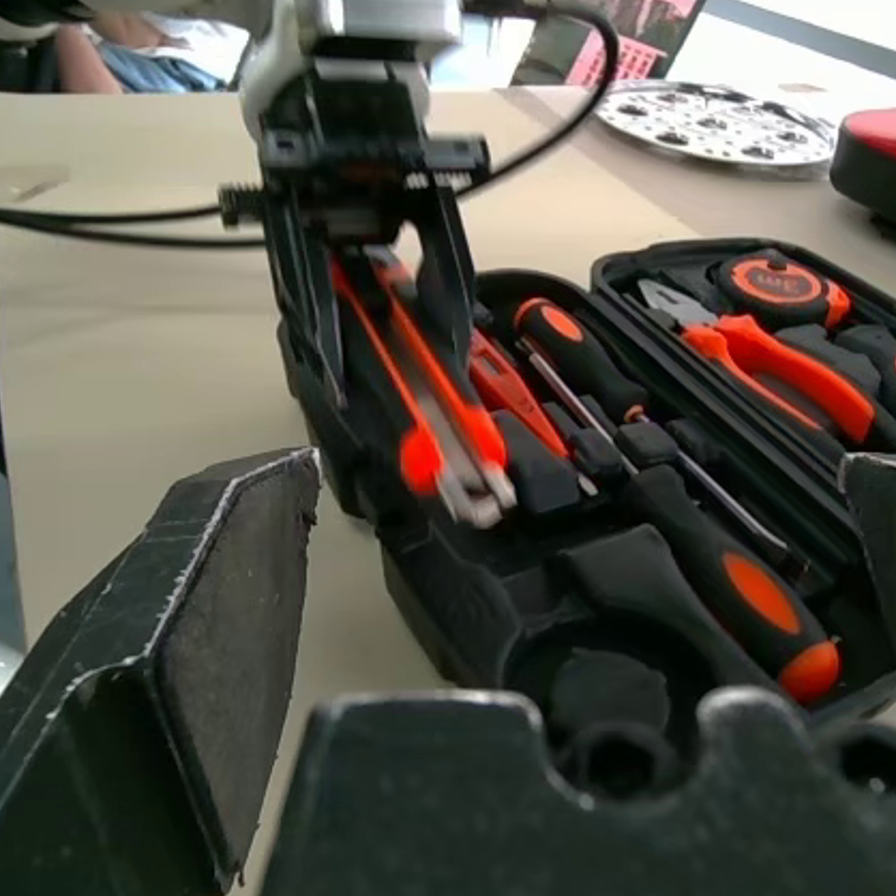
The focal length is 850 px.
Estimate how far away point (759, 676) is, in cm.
22.4
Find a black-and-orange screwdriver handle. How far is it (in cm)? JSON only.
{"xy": [744, 594], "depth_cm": 24.6}
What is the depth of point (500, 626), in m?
0.226
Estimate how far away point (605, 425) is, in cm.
31.0
